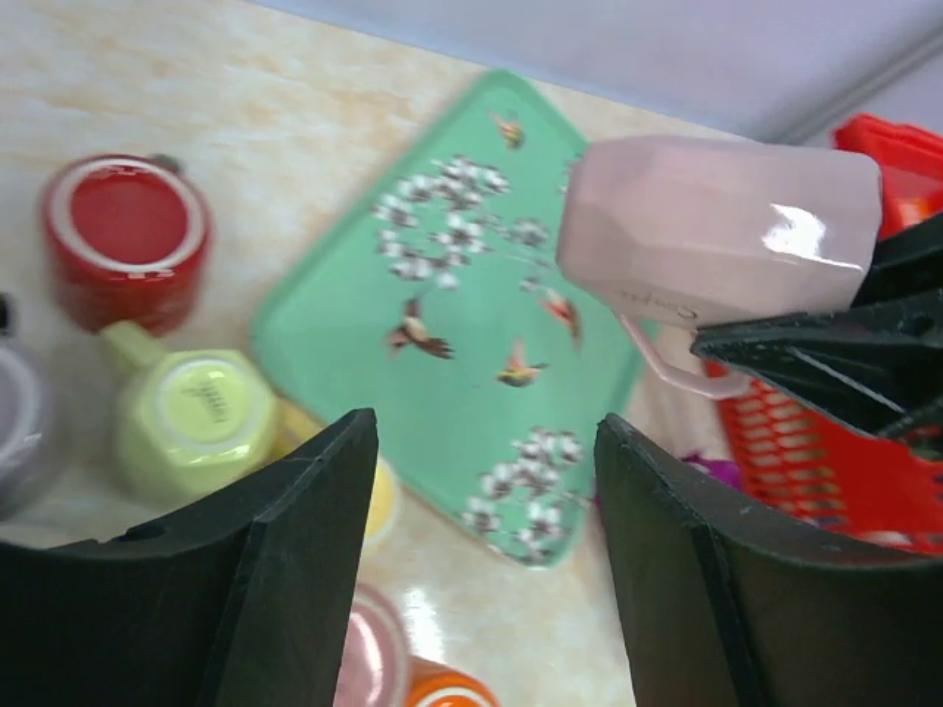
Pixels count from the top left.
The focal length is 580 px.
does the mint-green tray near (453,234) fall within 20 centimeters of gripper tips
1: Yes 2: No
2
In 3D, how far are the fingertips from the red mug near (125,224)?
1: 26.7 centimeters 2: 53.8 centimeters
1
